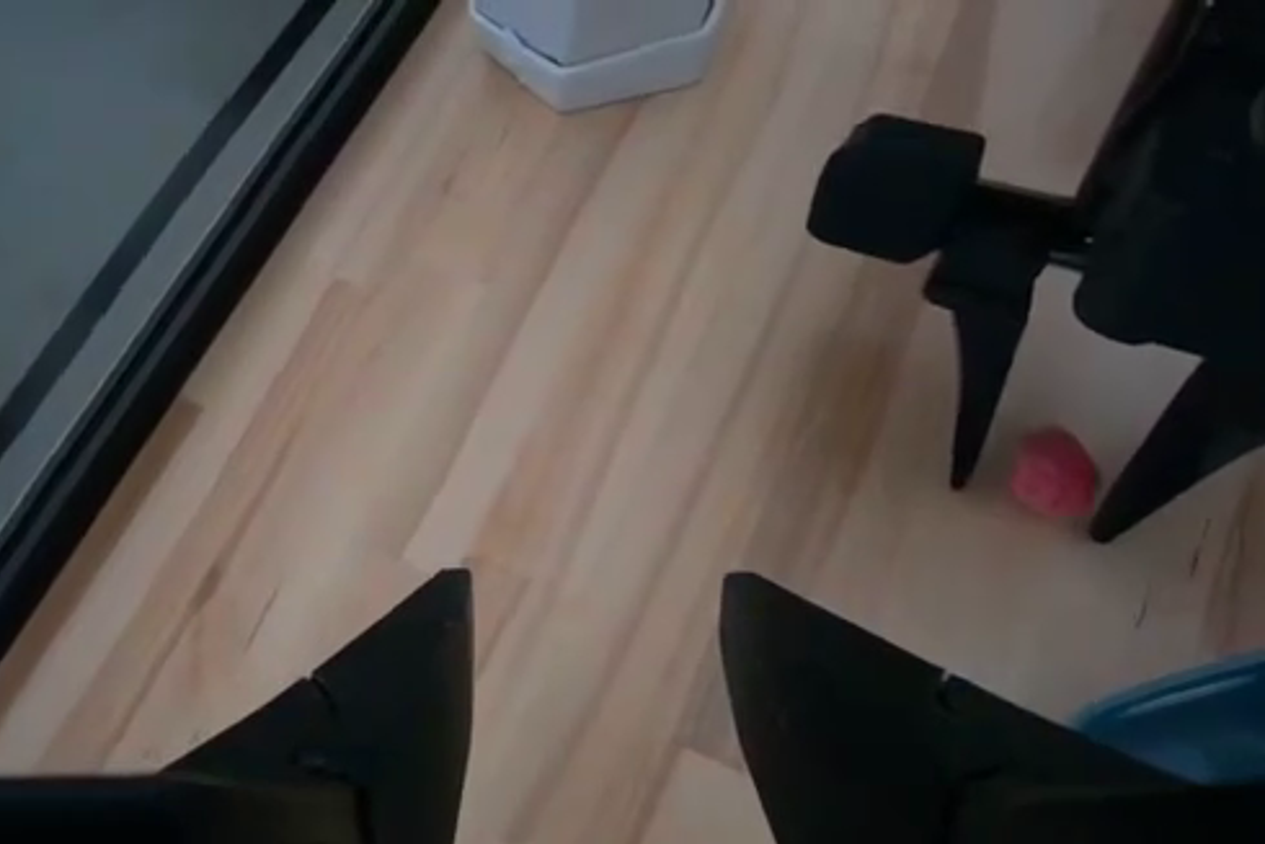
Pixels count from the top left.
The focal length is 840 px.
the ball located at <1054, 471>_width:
2.5cm
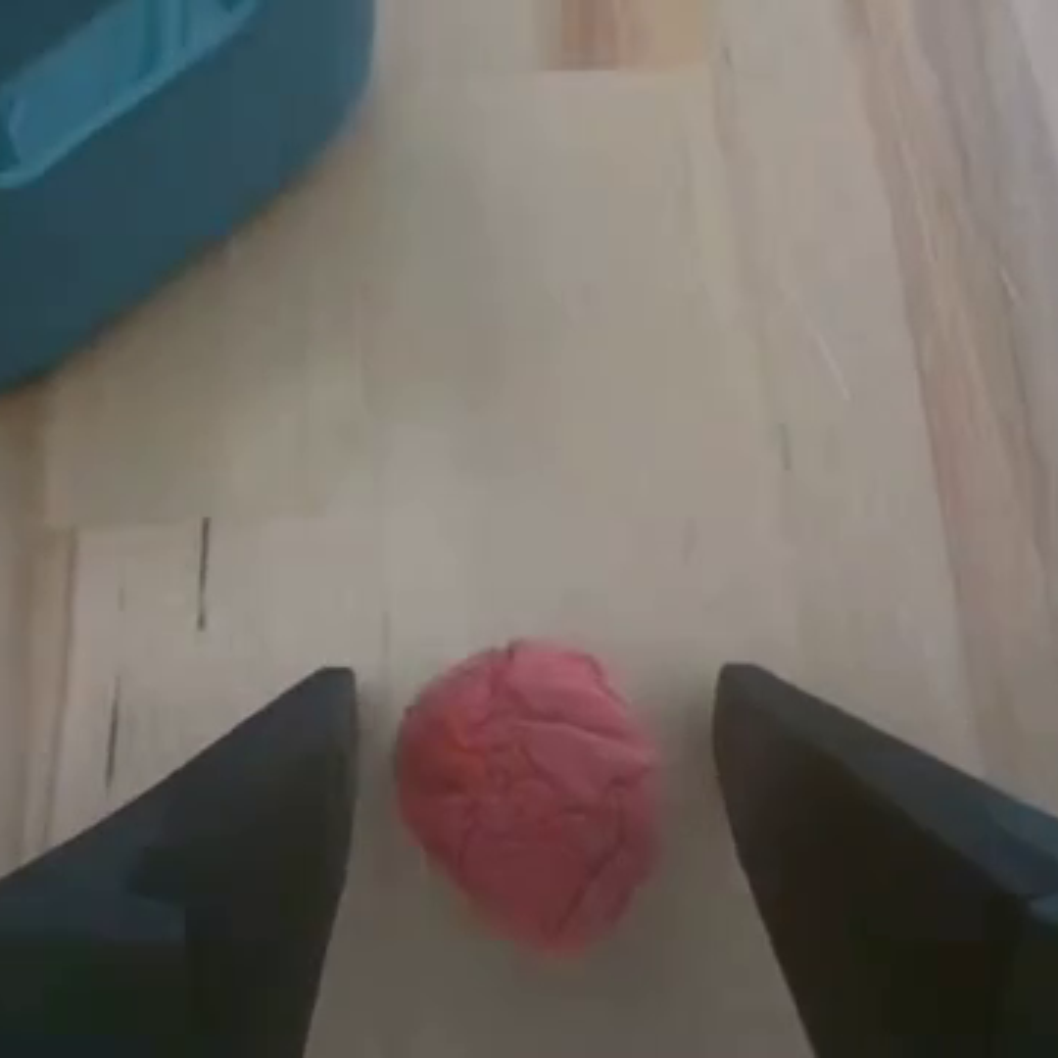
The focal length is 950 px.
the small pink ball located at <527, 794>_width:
2.5cm
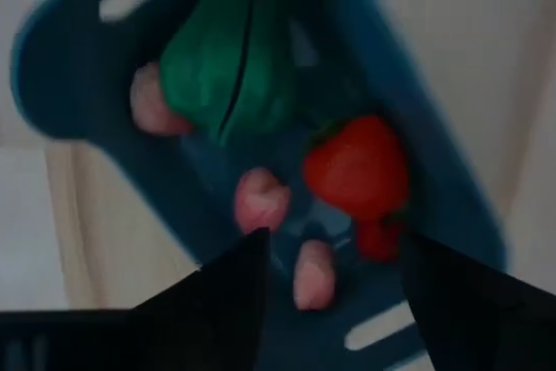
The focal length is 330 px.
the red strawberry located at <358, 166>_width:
3.6cm
